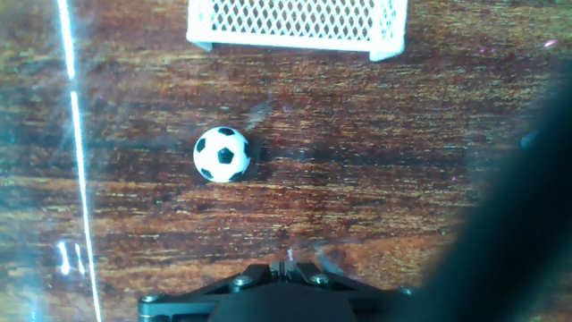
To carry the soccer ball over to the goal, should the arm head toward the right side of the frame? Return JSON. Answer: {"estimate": "yes"}
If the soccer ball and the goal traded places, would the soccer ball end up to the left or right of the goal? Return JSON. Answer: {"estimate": "right"}
